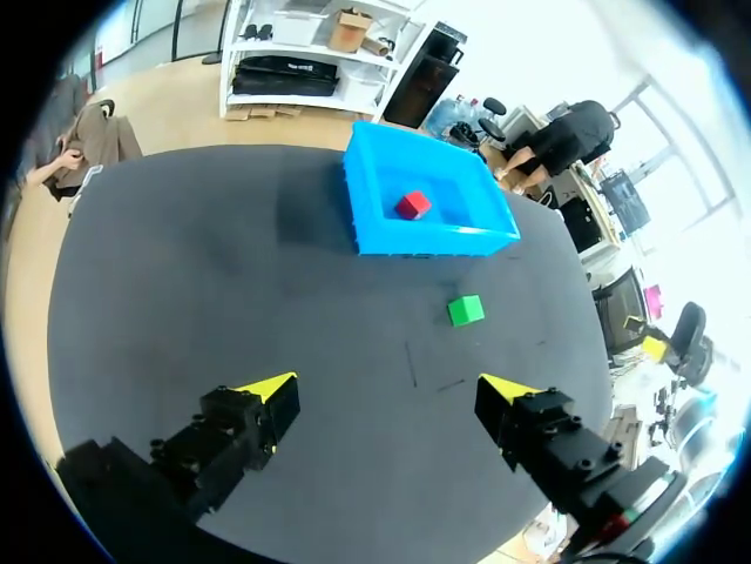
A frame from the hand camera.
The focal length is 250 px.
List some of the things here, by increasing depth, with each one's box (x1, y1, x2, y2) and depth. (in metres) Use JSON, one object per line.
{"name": "green cube", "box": [448, 295, 485, 327], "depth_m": 0.276}
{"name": "red cube", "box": [395, 190, 432, 220], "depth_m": 0.294}
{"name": "blue plastic bin", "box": [344, 122, 521, 256], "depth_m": 0.385}
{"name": "cardboard box", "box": [224, 106, 250, 121], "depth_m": 1.078}
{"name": "cardboard box", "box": [250, 105, 276, 119], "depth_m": 1.146}
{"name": "cardboard box", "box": [276, 105, 302, 118], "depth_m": 1.203}
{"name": "white shelf", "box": [226, 92, 377, 115], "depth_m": 1.273}
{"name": "office chair", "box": [449, 98, 507, 162], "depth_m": 1.578}
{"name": "water bottle", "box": [425, 95, 464, 139], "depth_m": 1.602}
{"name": "water bottle", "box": [454, 96, 472, 123], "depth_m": 1.603}
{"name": "water bottle", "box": [462, 98, 482, 132], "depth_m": 1.674}

